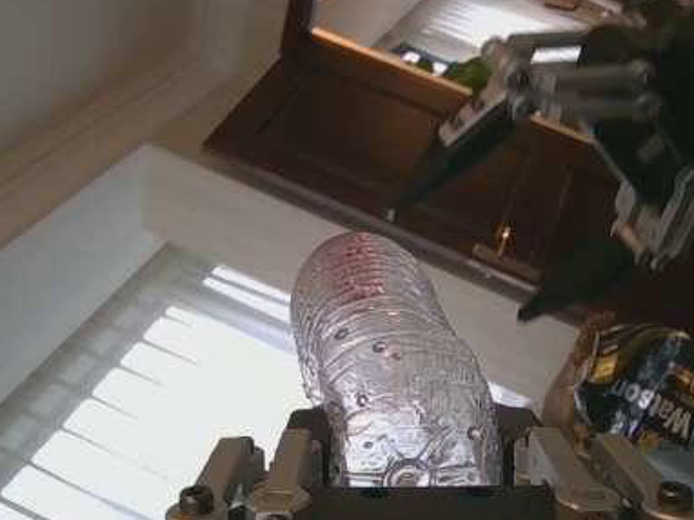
* **lens-to-pixel x=240, y=75 distance (m):** 2.9
* **lens-to-pixel x=102, y=515 distance (m):** 2.4
* **lens-to-pixel x=8, y=115 distance (m):** 2.2
* **lens-to-pixel x=69, y=31 distance (m):** 2.3
* **lens-to-pixel x=68, y=410 distance (m):** 2.6
* **lens-to-pixel x=166, y=215 distance (m):** 2.7
* **true distance pixel x=240, y=75 to pixel x=79, y=37 (m):** 0.7
* **viewer distance to pixel x=79, y=37 (m):** 2.3
